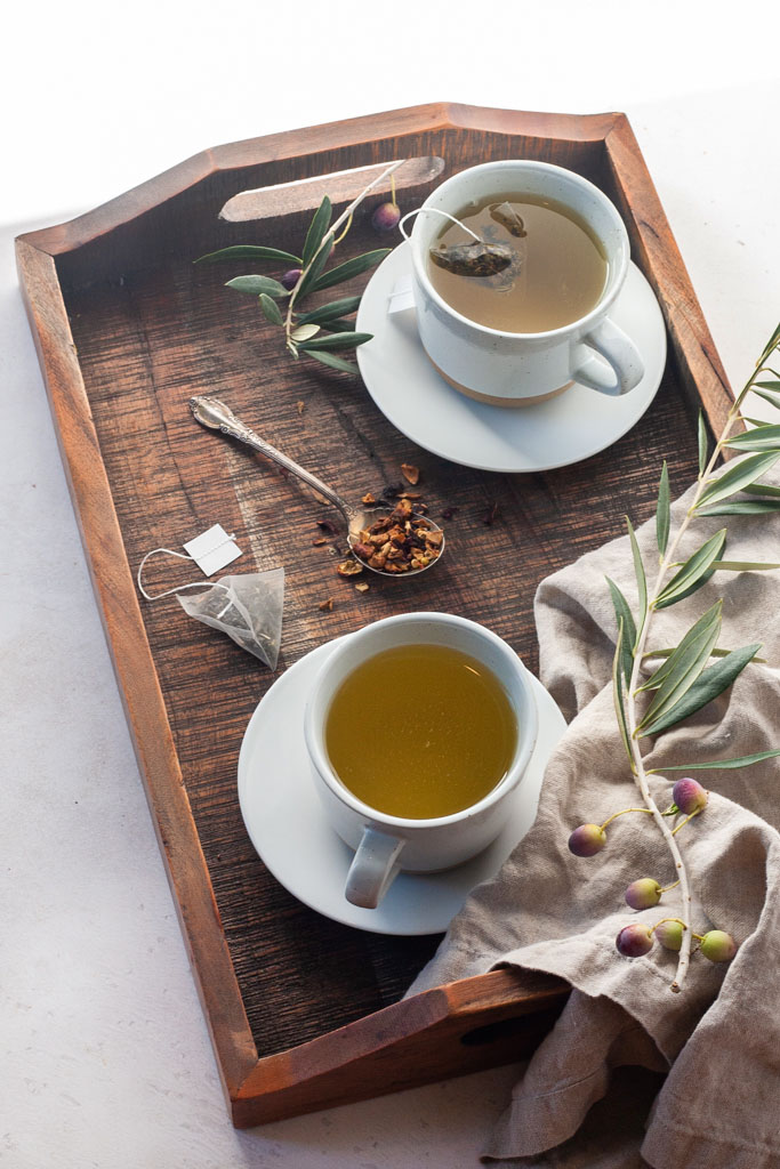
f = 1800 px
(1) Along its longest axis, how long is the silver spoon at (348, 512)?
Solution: Best guess, 5.3 in.
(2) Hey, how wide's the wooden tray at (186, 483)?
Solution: I'd estimate 10.9 in.
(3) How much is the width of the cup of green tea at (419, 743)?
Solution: Just about 3.6 in.
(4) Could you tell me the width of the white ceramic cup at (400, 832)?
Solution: Probably around 3.4 in.
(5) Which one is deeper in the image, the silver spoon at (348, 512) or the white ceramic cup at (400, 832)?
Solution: The silver spoon is further.
